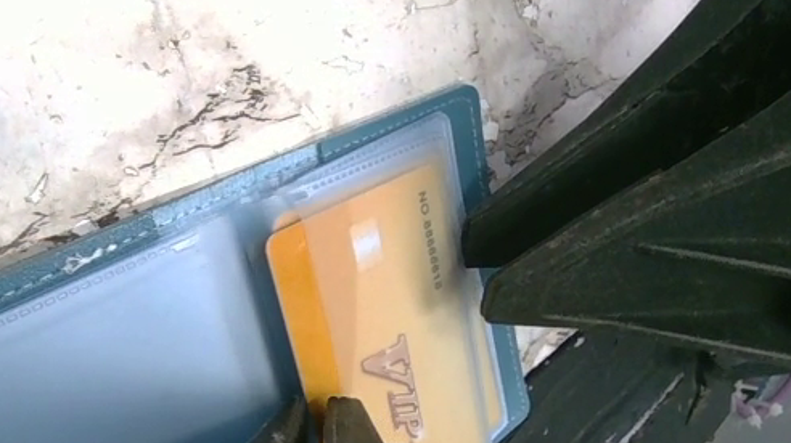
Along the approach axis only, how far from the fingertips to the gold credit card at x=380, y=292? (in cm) roughly 3.1 cm
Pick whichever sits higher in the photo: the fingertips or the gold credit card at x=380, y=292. the gold credit card at x=380, y=292
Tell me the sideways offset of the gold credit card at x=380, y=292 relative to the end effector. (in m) right by 0.015 m
